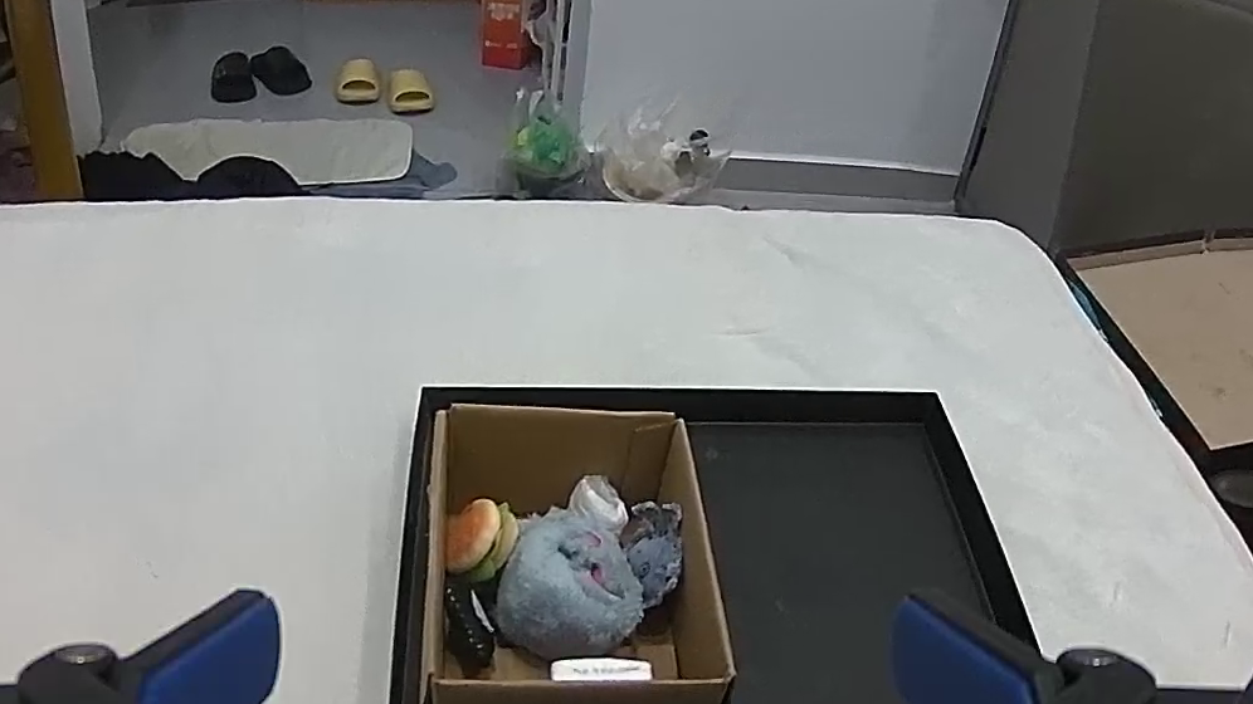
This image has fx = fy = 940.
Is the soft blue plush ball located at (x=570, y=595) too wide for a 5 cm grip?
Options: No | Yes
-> Yes
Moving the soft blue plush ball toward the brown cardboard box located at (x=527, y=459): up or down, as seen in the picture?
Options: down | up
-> up
